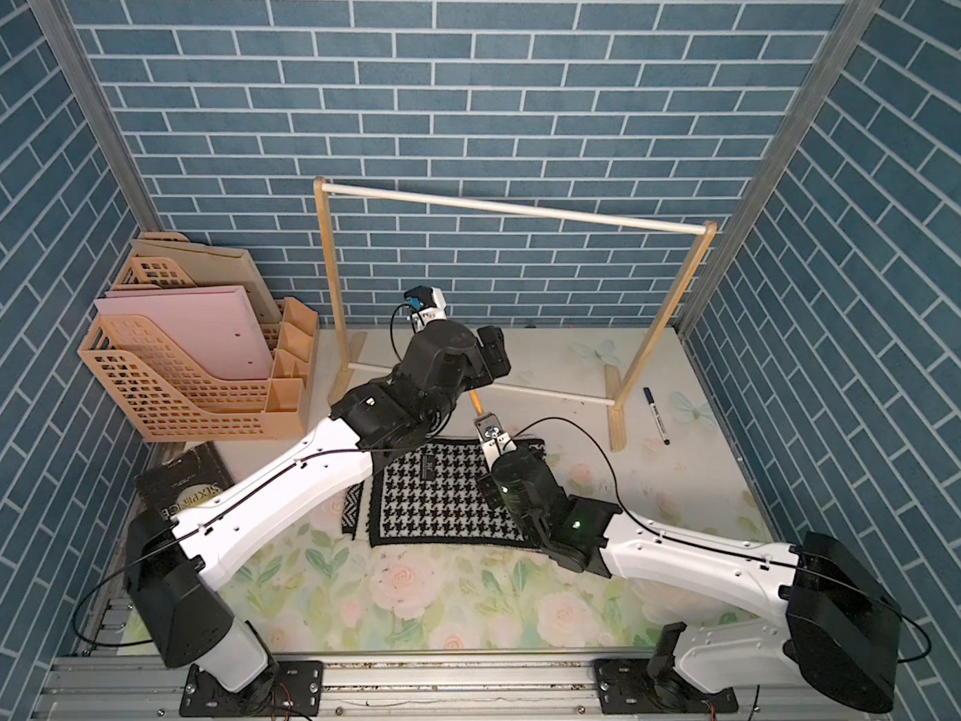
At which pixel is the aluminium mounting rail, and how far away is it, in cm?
(442, 717), 74.0 cm
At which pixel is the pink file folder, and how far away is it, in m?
(214, 332), 0.929 m
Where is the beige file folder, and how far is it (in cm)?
(211, 266), 96.6 cm
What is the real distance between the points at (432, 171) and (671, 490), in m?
0.764
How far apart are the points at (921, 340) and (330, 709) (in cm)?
96.2
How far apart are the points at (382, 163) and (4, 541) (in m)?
0.829
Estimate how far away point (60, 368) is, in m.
0.784
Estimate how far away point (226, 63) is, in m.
0.820
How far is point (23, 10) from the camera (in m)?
0.719
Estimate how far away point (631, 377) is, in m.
0.993
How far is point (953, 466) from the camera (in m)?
0.634
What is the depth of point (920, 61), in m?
0.684
